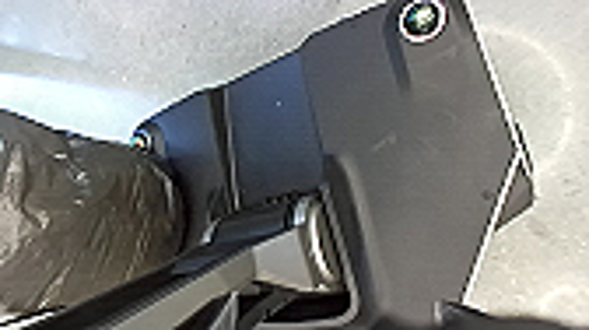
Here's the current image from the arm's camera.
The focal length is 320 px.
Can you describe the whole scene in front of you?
A dark grey, angular piece with a shiny round fitting near its top fills much of the view, with black and silver parts below it. On the left is something bulky in crinkled, brownish-grey plastic. The surface behind them is pale grey.
What's the camera's distance to point [348, 93]?
about 17.9 inches
Is distance camera to the bag at pixel [78, 219] smaller than 40 inches? (Y/N)
Y
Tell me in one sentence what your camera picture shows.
It shows a dark grey angular piece with black and silver parts beside a crinkled brownish-grey plastic bag, over a pale grey surface.
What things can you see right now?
Crinkled plastic bag, dark grey angular piece, black and silver parts, pale surface
